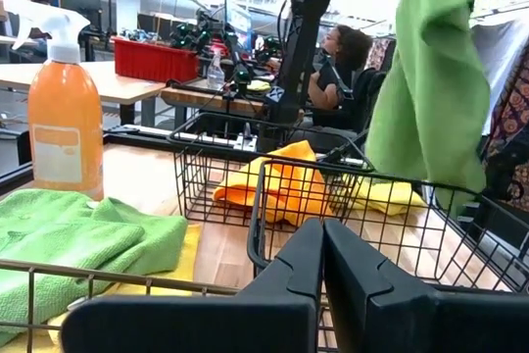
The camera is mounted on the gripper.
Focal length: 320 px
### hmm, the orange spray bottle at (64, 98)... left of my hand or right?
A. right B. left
B. left

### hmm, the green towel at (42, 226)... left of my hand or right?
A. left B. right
A. left

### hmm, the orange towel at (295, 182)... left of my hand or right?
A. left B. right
A. left

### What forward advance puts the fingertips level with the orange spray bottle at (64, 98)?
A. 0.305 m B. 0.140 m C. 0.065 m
A. 0.305 m

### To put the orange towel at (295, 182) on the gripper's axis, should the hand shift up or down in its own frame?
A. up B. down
B. down

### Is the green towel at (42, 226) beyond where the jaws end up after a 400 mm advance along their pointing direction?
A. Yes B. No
B. No

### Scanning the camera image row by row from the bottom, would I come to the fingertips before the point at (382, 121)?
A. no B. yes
B. yes

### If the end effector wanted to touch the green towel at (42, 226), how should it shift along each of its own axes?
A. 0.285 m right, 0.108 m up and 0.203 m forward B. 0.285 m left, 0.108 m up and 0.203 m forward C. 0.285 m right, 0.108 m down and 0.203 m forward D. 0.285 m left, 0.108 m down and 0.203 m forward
D. 0.285 m left, 0.108 m down and 0.203 m forward

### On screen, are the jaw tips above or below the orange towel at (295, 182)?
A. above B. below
B. below

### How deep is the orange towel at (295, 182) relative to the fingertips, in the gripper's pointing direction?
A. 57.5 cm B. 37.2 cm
B. 37.2 cm

